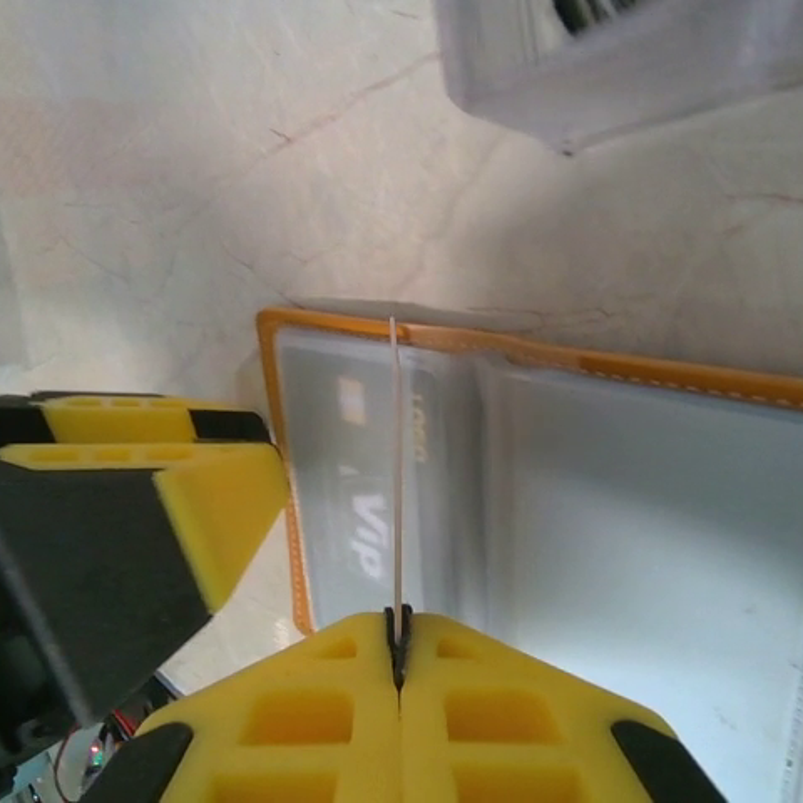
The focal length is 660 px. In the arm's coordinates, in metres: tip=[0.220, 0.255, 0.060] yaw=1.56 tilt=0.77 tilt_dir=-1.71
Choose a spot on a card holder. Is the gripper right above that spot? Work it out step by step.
Card holder: pixel (700, 536)
Spot straight below the gripper: (573, 520)
Offset right in the picture ≈ 0.023 m
Offset up in the picture ≈ 0.006 m (as if seen from straight overhead; perspective puts the point's pixel below the landing spot)
Picture right, in the arm's axes = (cos(yaw), sin(yaw)) = (cos(1.56), sin(1.56)) = (0.011, 1.000)
Picture up, in the arm's axes = (-sin(yaw), cos(yaw)) = (-1.000, 0.011)
Move = offset right · picture right + offset up · picture up = 0.023 · (0.011, 1.000) + 0.006 · (-1.000, 0.011) = (-0.006, 0.023) m
Goal = tip + move = (0.220, 0.255) + (-0.006, 0.023) = (0.214, 0.278) m
Distance to move = √((-0.006)² + 0.023²) = 0.024 m
Lined up (within 0.02 m)? 0.024 ≥ 0.02, so no
